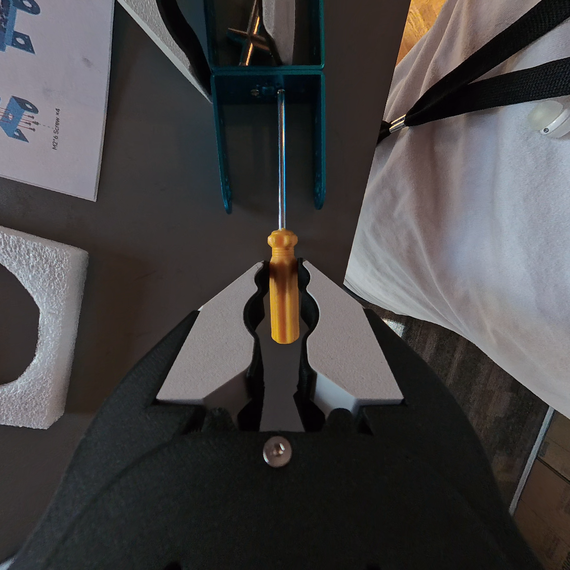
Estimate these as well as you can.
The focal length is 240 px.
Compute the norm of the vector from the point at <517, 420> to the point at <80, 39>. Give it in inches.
100.0

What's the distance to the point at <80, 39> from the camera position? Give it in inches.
5.0

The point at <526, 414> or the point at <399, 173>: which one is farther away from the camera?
point at <526, 414>

